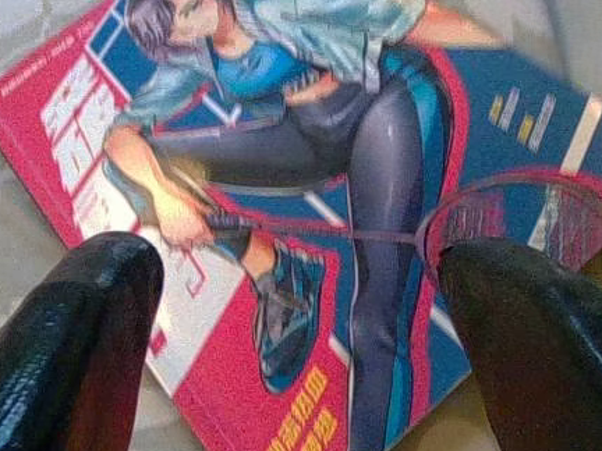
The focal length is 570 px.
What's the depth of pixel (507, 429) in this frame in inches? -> 3.4 inches.
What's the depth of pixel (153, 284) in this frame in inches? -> 3.9 inches.
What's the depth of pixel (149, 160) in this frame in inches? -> 7.4 inches.
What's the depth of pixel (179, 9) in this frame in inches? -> 8.3 inches.
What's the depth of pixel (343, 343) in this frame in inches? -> 5.8 inches.
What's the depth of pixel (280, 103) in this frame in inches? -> 7.1 inches.
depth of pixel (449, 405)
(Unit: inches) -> 5.6 inches.
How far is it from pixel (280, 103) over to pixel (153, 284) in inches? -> 3.8 inches.
